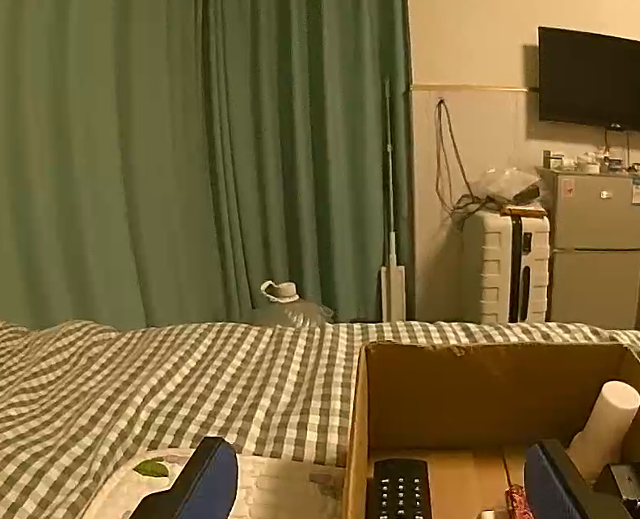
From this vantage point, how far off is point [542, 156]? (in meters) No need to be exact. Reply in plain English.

It's roughly 2.01 m from the lens.

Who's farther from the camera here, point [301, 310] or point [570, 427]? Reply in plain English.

I'd go with point [301, 310].

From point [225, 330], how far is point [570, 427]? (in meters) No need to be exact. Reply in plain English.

The distance is about 0.44 m.

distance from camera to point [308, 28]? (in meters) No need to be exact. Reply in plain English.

Roughly 2.13 m.

